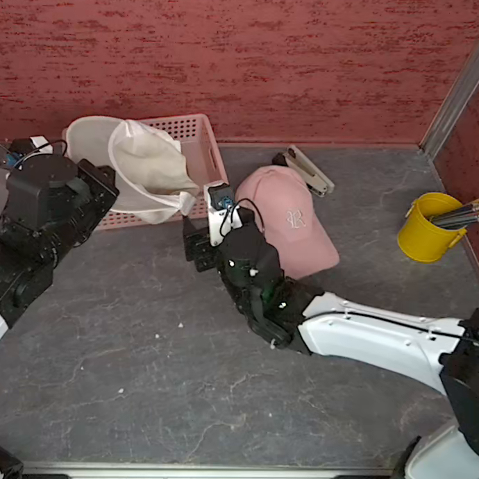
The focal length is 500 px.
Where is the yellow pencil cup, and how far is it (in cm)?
(421, 239), 97.1 cm
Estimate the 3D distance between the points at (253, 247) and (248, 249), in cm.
0.8
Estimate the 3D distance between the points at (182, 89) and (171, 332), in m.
0.537
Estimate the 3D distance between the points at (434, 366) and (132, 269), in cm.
63.3
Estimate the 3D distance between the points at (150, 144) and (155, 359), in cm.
38.4
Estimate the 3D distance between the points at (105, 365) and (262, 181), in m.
0.472
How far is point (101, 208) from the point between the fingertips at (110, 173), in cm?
10.3
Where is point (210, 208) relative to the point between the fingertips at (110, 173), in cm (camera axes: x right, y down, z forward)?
14.5, 5.1, 0.2
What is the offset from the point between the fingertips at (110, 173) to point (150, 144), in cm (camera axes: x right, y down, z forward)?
5.4, -5.4, 14.0
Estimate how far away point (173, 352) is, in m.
0.909
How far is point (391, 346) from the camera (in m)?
0.521
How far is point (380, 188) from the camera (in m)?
1.160
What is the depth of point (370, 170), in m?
1.192
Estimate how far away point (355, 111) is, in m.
1.195
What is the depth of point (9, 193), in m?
0.503
